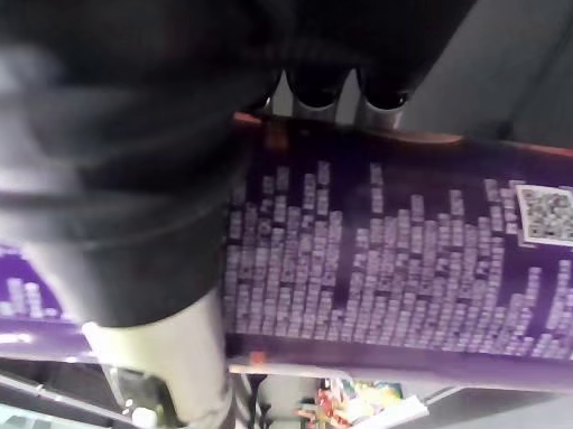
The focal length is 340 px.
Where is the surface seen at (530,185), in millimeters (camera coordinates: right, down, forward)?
(61, -7, 92)

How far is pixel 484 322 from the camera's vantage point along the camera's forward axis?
0.275 feet

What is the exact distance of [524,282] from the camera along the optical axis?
0.268ft

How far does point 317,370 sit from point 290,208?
43mm

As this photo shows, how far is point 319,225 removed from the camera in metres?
0.079

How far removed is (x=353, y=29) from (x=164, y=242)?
5.7cm

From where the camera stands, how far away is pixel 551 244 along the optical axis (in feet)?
0.277

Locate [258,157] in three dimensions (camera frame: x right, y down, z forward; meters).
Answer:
(-0.007, -0.014, 0.082)

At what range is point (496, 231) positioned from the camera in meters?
0.085

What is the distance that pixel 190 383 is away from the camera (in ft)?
0.240

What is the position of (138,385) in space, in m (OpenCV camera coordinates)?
(-0.031, 0.037, 0.068)

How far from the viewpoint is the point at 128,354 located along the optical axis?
65 millimetres

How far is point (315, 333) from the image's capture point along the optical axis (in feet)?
0.273

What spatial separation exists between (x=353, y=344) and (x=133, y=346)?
0.171 ft

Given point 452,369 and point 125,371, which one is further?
point 452,369

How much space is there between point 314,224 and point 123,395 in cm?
5.7

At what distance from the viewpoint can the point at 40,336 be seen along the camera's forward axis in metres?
0.075

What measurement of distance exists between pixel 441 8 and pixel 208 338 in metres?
0.082

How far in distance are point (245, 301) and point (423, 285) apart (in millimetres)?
42

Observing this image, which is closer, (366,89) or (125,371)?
(125,371)
